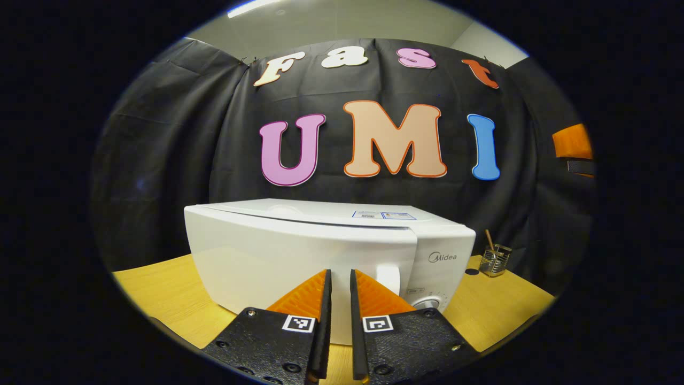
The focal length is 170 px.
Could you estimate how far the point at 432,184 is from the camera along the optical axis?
48.1 centimetres

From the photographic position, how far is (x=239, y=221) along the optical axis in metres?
0.163

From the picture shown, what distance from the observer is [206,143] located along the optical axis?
0.623 meters

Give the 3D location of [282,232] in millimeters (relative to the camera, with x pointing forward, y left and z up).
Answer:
(151, 55, -39)

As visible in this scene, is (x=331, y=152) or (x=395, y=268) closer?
(x=395, y=268)

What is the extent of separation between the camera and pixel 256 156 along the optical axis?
64.1cm

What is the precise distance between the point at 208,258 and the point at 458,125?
0.770 m

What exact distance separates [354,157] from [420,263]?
430 millimetres

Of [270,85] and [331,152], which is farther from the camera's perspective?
[270,85]

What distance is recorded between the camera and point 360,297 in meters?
0.099

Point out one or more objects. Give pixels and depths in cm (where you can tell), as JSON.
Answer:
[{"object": "wooden table", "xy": [160, 299]}, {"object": "dial", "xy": [426, 304], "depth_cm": 13.3}, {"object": "stick", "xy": [489, 239]}, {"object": "white microwave", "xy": [299, 251], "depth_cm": 14.9}]

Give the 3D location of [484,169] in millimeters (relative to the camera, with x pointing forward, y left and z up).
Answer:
(441, -508, 103)

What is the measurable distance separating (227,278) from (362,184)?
445mm

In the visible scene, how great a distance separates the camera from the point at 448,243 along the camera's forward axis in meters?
0.133

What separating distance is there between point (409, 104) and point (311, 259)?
0.596 meters

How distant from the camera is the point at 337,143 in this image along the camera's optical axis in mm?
530

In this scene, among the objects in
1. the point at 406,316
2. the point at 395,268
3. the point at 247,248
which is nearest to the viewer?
the point at 406,316

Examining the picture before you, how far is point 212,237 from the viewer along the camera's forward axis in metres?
0.169
